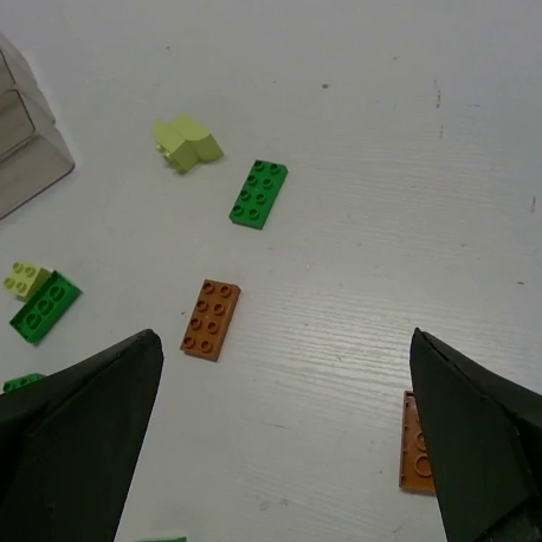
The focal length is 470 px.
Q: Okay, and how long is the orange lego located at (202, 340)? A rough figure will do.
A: 6 cm
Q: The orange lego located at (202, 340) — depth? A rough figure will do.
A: 37 cm
